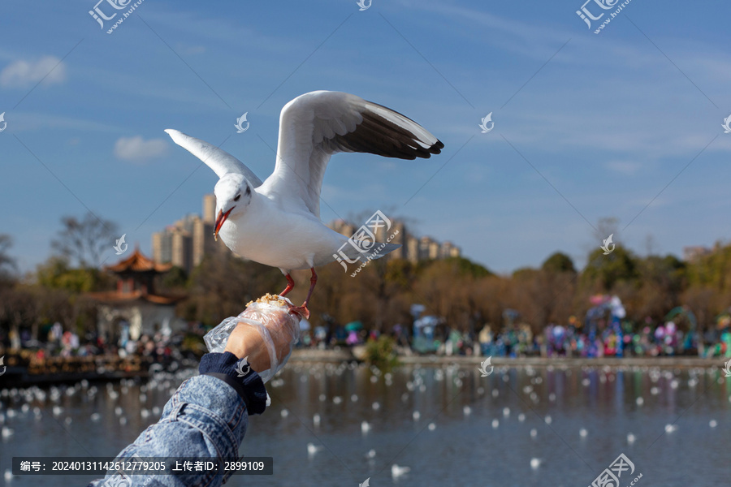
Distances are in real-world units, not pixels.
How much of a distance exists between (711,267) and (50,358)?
146 feet

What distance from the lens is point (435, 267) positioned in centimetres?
5712

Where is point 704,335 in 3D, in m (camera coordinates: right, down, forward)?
(19.73, 5.36, 45.06)

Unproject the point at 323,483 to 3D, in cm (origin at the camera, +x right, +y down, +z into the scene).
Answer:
(-80, 458, 1478)

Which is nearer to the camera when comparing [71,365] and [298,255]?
[298,255]

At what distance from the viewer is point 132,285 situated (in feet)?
150

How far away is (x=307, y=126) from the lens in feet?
12.1

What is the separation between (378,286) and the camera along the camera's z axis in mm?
47250

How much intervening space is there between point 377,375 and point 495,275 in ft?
99.6

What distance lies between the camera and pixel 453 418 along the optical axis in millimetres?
22047

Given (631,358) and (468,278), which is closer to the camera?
(631,358)

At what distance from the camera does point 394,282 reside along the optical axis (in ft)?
162

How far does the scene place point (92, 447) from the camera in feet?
58.0

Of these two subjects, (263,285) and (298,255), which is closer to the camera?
(298,255)

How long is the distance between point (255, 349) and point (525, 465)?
15569 millimetres

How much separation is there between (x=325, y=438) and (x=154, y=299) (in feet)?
91.9

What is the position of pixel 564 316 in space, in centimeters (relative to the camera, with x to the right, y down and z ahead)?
(1155, 426, 4484)

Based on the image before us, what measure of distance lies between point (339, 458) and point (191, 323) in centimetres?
3640

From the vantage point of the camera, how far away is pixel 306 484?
579 inches

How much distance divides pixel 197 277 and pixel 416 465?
3480cm

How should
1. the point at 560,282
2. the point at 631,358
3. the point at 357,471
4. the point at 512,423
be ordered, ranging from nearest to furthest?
the point at 357,471, the point at 512,423, the point at 631,358, the point at 560,282

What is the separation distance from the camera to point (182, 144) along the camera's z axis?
340 cm

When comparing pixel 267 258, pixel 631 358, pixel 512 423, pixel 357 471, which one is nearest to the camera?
pixel 267 258
